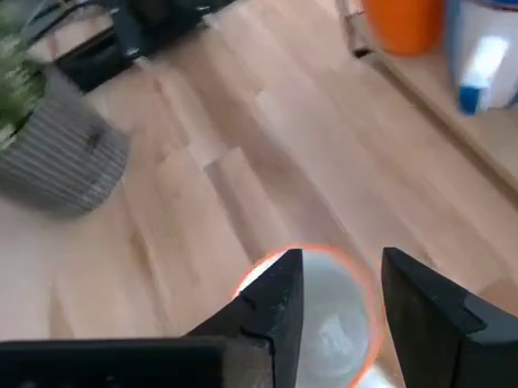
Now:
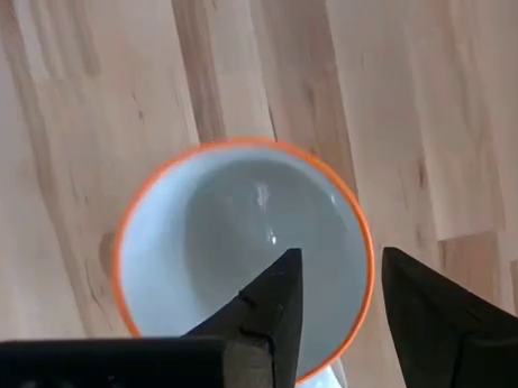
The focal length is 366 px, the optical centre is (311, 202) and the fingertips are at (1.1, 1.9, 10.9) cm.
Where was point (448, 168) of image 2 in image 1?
[442, 245]
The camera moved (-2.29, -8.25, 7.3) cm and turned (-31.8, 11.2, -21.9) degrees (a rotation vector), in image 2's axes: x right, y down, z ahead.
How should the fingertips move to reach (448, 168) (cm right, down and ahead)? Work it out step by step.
In image 1: (442, 245)
Lens distortion: small
Without the rotation = (442, 245) rotated by (31.8, -11.2, 21.9) degrees = (385, 74)
Disparity in y = 74 - 168 = -94 px
Pixels from centre = 74 - 202 = -128 px
Depth = (focal length * move down - pixels from centre * move ahead) / disparity = (366 * (-8.25) - (-128) * 7.3) / (-94) = (-3019.5 - (-934.4)) / (-94) = -2085.1 / (-94) = 22.2 cm
Right of the camera = (x - centre x) * depth / focal length = (448 - 311) * 22.2 / 366 = 8.3 cm
Down from the camera = (y - centre y) * depth / focal length = (168 - 202) * 22.2 / 366 = -2.1 cm
Offset = (right, down, depth) - fingertips = (8.3, -2.1, 22.2) - (1.1, 1.9, 10.9) = (7.2, -4.0, 11.3) cm
If I closed now, would that point be between the fingertips? no
